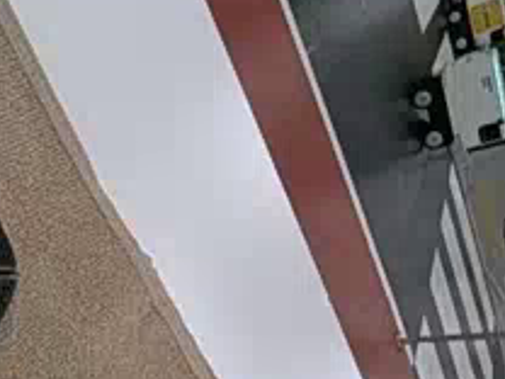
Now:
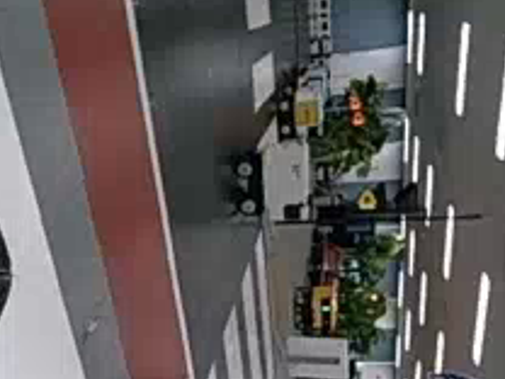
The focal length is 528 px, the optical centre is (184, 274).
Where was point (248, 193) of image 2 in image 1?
[431, 123]
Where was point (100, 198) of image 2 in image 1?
[277, 161]
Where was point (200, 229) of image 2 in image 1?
[384, 174]
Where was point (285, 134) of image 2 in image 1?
[461, 49]
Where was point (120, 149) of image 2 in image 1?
[287, 107]
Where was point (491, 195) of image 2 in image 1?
out of view
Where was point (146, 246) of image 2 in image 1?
[332, 202]
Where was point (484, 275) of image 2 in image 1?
out of view
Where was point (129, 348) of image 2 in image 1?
[334, 311]
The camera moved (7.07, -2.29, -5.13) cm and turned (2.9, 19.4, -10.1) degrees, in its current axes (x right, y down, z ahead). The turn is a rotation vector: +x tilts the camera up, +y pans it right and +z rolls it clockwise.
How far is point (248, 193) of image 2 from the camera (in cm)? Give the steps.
Same point in image 1: (431, 123)
Lens distortion: small
Corrected for the turn = (431, 123) rotated by (-2.9, -19.4, 10.1) degrees = (253, 190)
Parallax in x = 253 - 248 = 5 px, too small to triangulate
Estimated depth ≈ 543.4 cm
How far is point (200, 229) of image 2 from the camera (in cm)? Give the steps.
Same point in image 1: (384, 174)
Lens distortion: small
Corrected for the turn = (384, 174) rotated by (-2.9, -19.4, 10.1) degrees = (207, 226)
Parallax in x = 207 - 200 = 7 px, too small to triangulate
Estimated depth ≈ 401.3 cm
